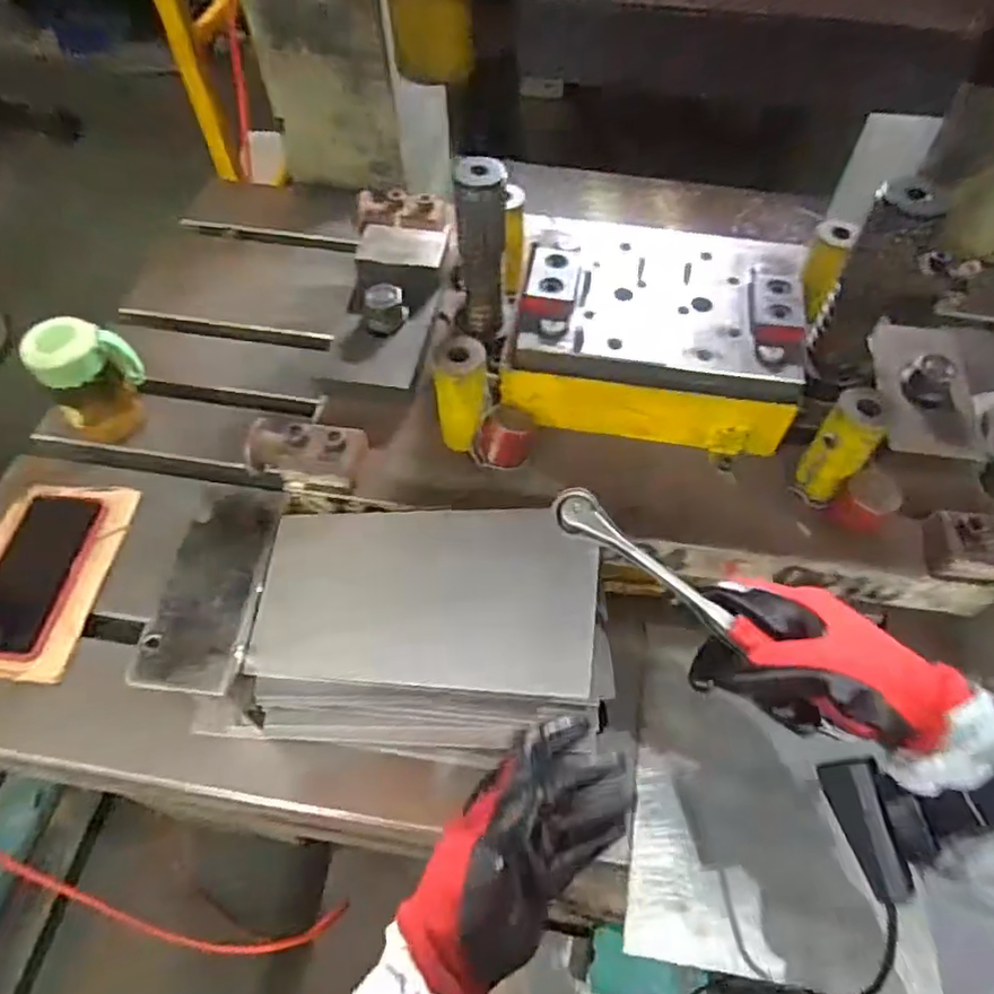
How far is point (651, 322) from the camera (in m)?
0.549
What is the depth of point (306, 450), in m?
0.527
